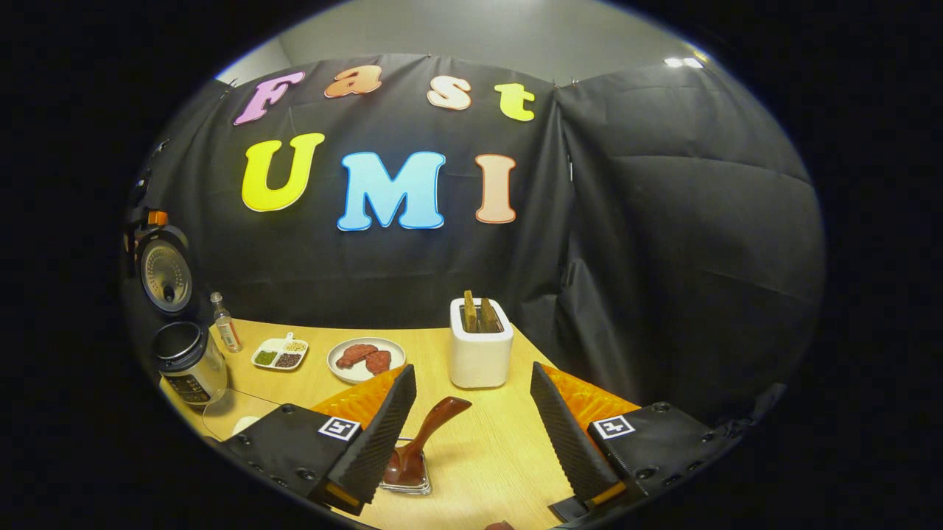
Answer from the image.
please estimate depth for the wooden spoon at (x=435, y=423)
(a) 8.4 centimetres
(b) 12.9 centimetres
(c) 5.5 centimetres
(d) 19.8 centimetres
d
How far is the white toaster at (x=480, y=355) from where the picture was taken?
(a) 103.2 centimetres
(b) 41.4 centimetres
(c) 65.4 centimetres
b
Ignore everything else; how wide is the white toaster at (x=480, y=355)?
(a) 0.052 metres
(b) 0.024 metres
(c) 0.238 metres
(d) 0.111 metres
d
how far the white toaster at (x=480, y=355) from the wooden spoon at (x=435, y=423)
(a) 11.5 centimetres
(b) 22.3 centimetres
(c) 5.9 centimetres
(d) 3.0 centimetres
b
